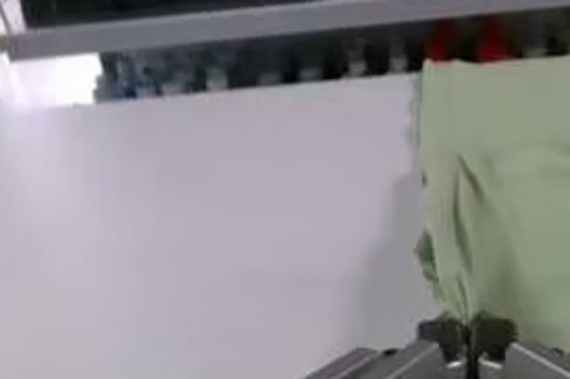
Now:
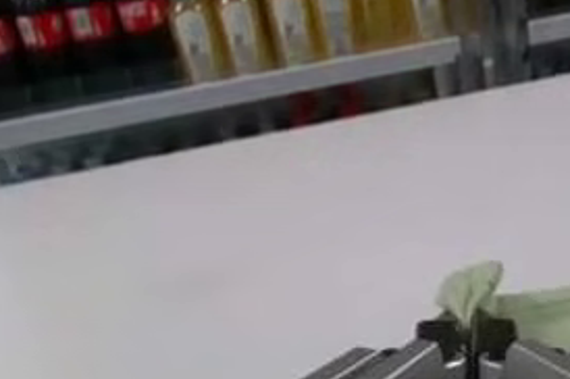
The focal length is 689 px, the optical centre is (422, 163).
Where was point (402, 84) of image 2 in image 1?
[551, 18]
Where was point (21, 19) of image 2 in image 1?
out of view
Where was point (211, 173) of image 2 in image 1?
[339, 119]
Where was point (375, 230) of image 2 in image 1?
[559, 240]
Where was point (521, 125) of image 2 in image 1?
out of view
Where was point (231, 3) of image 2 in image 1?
out of view
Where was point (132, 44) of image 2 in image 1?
out of view
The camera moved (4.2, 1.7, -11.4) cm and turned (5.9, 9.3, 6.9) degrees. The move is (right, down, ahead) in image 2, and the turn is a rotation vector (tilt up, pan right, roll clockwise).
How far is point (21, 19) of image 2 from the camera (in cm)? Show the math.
Same point in image 1: out of view, so can't triangulate
Depth by eye: about 97.8 cm
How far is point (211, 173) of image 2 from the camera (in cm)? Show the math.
Same point in image 1: (339, 119)
Lens distortion: small
Corrected for the turn = (339, 119) rotated by (-5.9, -9.3, -6.9) degrees = (222, 207)
Parallax in y = 207 - 173 = 34 px
Pixels from centre = 207 - 163 = 44 px
Depth = (focal length * move down - pixels from centre * move ahead) / parallax = (689 * 1.7 - 44 * (-11.4)) / 34 = (1171.3 - (-501.6)) / 34 = 1672.9 / 34 = 49.2 cm
